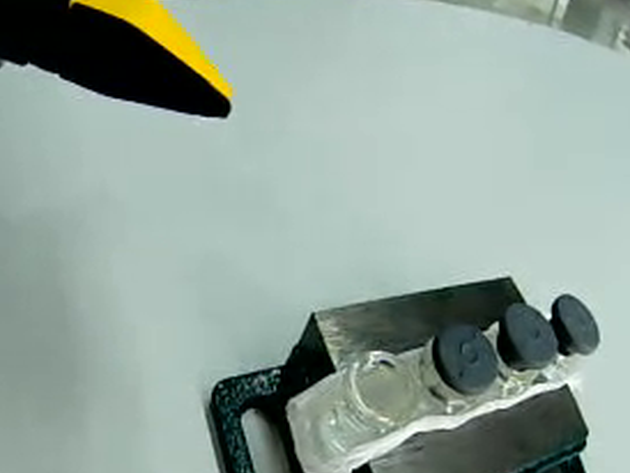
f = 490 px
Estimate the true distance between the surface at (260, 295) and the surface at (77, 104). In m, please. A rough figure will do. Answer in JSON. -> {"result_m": 0.18}
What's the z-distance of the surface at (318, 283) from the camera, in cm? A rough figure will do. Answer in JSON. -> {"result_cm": 20}
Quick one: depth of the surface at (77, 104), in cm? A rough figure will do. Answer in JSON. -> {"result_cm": 26}
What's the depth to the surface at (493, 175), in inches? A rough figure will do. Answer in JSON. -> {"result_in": 11}
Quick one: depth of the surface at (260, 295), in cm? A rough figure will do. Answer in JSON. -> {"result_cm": 19}
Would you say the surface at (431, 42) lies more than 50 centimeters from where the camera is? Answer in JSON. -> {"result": false}
